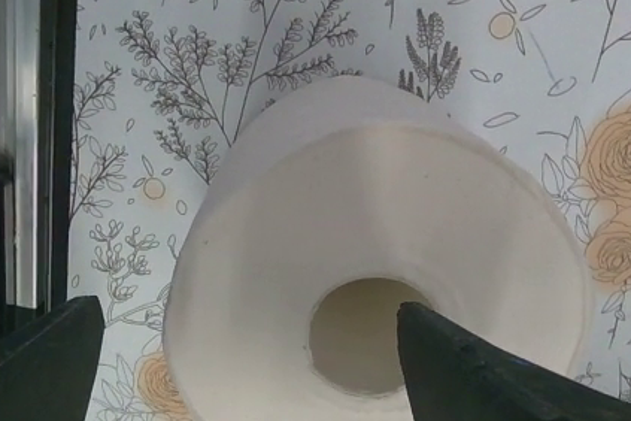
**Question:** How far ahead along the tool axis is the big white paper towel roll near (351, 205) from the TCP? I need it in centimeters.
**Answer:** 1.2 centimeters

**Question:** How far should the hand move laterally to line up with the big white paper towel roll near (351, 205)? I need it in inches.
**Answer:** 0.9 inches to the right

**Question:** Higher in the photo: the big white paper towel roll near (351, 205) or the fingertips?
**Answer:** the big white paper towel roll near (351, 205)

